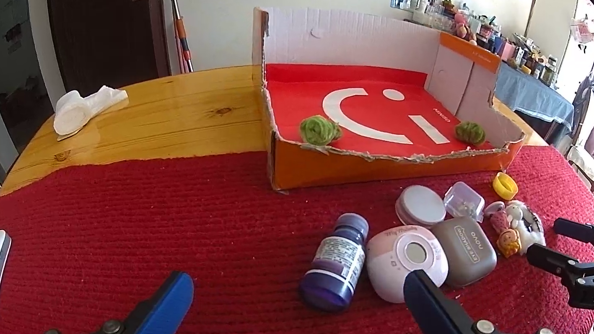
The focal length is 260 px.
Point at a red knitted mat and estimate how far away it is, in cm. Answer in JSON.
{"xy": [213, 227], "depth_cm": 15.6}
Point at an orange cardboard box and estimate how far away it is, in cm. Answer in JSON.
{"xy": [381, 168], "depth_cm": 17.2}
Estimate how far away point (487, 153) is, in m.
0.189
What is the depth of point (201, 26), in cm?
91.7
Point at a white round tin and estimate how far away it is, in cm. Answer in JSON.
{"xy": [421, 204], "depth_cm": 16.6}
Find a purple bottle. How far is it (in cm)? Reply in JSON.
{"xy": [337, 265], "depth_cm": 12.2}
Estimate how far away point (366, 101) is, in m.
0.286
